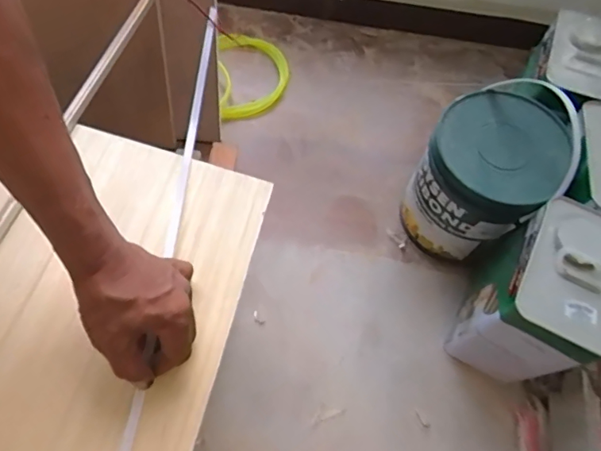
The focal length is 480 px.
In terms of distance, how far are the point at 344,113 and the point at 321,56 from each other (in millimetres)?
134

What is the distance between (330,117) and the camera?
906 mm

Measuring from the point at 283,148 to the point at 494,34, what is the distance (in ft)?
1.661

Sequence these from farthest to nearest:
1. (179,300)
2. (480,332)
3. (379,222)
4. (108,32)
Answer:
(379,222), (108,32), (480,332), (179,300)

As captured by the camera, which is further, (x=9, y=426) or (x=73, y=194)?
(x=9, y=426)

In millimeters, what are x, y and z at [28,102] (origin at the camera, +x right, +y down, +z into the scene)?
(-164, -74, 283)

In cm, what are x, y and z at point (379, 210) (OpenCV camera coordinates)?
(13.0, -2.4, 80.2)

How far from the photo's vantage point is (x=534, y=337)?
1.738 ft

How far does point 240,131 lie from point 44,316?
49.6cm

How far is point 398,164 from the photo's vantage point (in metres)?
0.848

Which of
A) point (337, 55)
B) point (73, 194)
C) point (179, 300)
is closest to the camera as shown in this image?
point (73, 194)

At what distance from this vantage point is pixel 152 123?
0.761 m

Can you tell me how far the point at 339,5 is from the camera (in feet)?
3.148

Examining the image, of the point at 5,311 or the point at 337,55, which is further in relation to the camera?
the point at 337,55

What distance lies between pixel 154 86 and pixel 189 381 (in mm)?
489

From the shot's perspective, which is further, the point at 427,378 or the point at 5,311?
the point at 427,378

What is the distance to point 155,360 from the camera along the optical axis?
0.406m

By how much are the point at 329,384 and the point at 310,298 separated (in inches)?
4.87

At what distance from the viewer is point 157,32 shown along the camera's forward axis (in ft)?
2.260

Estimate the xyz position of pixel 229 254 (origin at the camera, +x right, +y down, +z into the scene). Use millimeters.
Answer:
(-71, 29, 480)

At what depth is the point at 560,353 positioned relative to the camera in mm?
528

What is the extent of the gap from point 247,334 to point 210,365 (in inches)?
9.99

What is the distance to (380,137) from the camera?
0.880m
